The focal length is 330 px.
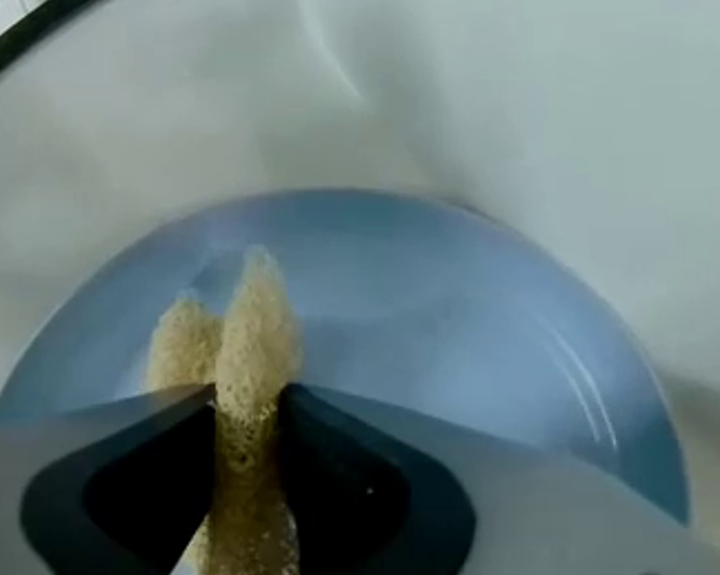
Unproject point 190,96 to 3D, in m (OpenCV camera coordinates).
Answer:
(-0.092, -0.108, 0.152)

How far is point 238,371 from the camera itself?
9.7cm

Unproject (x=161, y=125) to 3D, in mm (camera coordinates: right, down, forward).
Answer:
(-109, -90, 150)

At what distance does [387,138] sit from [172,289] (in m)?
0.142

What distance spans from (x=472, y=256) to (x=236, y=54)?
16.8cm

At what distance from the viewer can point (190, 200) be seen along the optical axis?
165 millimetres

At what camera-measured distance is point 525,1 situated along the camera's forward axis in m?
0.088

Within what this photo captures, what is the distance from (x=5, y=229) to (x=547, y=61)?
270mm

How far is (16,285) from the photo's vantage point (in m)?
0.128

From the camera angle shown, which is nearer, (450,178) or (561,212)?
(561,212)

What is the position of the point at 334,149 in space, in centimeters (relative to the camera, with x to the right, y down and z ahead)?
(-1.2, -7.7, 18.0)

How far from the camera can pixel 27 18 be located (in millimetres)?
80

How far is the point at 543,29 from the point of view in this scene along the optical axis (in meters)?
0.091

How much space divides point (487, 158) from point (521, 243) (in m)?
0.039

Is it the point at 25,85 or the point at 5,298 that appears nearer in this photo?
the point at 25,85

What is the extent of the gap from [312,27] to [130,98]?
0.120 m

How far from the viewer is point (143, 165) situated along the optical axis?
0.495 feet

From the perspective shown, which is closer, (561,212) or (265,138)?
(561,212)

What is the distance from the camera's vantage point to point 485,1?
97 millimetres

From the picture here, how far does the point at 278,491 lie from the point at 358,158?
161 mm

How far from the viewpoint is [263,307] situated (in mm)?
102
